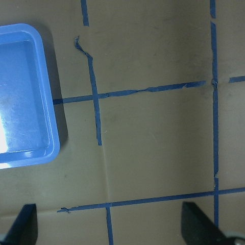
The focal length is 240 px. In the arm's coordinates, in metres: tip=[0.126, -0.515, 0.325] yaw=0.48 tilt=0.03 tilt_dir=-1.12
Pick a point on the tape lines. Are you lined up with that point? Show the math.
Tape lines: pixel (95, 97)
Where the gripper would land: (97, 129)
Error right in the image: about -0.005 m
Error up in the image: about 0.067 m
Image right, in the arm's axes = (cos(yaw), sin(yaw)) = (cos(0.48), sin(0.48)) = (0.887, 0.462)
Image up, in the arm's axes = (-sin(yaw), cos(yaw)) = (-0.462, 0.887)
Move = error right * image right + error up * image up = -0.005 * (0.887, 0.462) + 0.067 * (-0.462, 0.887) = (-0.035, 0.057) m
New position = tip + move = (0.126, -0.515) + (-0.035, 0.057) = (0.091, -0.458) m
Length of the move = sqrt((-0.035)^2 + 0.057^2) = 0.067 m
Lined up (within 0.02 m)? 0.067 >= 0.02, so no
